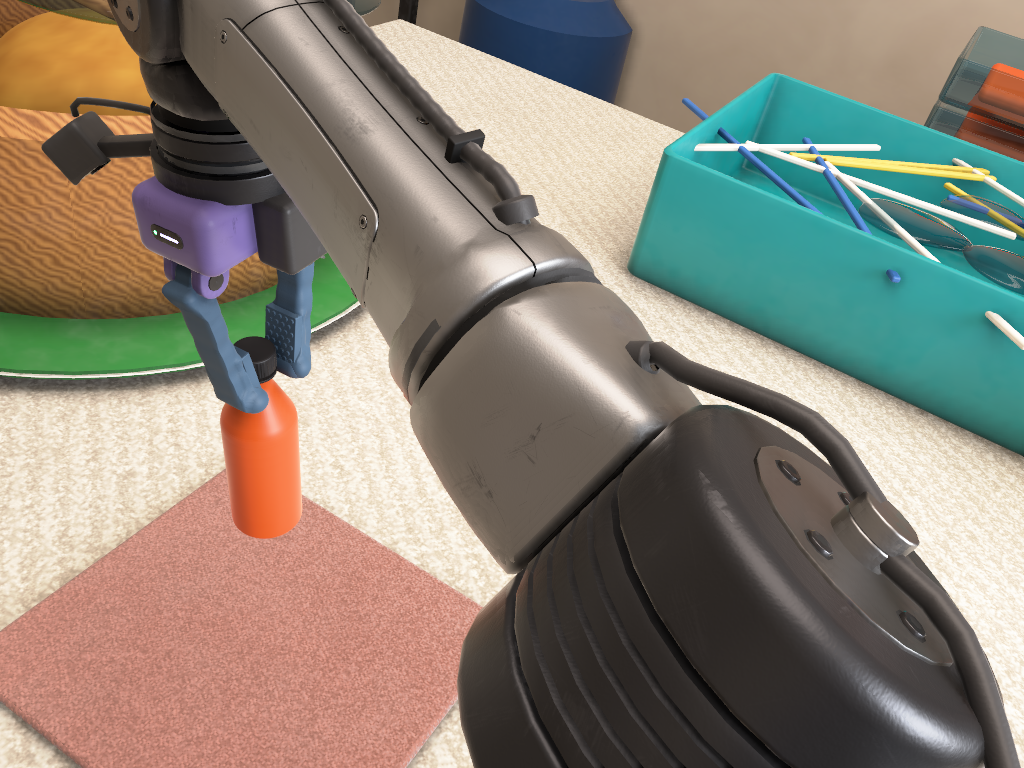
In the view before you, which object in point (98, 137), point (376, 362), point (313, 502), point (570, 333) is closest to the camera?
point (570, 333)

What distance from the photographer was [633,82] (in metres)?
2.83

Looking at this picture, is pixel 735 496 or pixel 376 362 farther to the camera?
pixel 376 362

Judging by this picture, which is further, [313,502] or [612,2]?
[612,2]

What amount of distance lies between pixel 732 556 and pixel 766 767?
1.54 inches

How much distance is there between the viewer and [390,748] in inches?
24.08

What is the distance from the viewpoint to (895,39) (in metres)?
2.40

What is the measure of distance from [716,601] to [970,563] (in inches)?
33.59

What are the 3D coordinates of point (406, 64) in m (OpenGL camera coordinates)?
(-0.198, 0.601, -1.665)

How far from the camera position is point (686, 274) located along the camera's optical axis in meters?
1.16

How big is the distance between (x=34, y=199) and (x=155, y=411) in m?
0.22

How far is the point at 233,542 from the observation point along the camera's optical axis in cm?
72.1

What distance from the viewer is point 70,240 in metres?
0.82

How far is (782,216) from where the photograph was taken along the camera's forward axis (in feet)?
3.48

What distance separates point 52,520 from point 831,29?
2.42 meters

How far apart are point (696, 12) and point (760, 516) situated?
2.75 meters

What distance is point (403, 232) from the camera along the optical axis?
0.834ft

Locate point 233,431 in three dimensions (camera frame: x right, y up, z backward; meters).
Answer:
(-0.158, -0.027, -0.501)

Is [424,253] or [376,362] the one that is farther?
[376,362]

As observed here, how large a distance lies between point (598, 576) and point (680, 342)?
3.089ft

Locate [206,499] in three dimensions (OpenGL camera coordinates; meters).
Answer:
(-0.259, -0.098, -0.750)

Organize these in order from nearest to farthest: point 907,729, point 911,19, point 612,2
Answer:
point 907,729 → point 911,19 → point 612,2

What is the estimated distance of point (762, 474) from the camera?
18.6 cm
